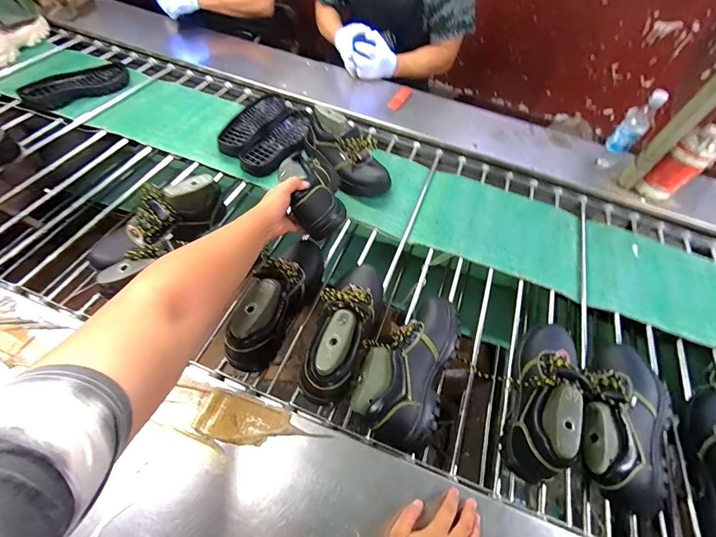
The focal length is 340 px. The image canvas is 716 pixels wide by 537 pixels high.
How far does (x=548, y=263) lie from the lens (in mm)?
819

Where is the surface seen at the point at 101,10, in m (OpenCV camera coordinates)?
(-0.991, -0.997, 1.312)

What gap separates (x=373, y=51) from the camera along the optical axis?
1144mm

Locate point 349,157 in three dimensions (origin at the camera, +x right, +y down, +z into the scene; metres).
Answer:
(-0.020, -0.277, 0.850)

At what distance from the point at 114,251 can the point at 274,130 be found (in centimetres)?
54.2

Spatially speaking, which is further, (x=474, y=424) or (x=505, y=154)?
(x=474, y=424)

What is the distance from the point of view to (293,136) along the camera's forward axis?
3.248 ft

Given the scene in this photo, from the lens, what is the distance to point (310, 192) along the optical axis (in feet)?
2.021

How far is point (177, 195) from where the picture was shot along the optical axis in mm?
678

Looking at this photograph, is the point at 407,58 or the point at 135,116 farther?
the point at 407,58

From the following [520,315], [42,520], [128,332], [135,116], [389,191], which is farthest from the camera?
[135,116]

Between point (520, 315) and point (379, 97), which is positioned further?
point (379, 97)

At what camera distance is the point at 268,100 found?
1.073 meters

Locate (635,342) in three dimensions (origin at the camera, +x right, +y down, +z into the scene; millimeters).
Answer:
(625, 168, 766)

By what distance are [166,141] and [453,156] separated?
826 mm

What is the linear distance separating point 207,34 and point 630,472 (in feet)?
6.043

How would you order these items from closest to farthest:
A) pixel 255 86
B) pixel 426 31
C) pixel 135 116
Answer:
pixel 135 116 → pixel 255 86 → pixel 426 31

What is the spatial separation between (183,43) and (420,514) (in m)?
1.721

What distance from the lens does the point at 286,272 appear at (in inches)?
22.78

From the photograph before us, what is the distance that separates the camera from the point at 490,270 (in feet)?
2.628

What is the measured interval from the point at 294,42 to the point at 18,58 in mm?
1599

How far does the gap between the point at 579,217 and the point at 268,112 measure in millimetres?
972

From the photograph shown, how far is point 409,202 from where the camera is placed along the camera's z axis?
2.924 ft
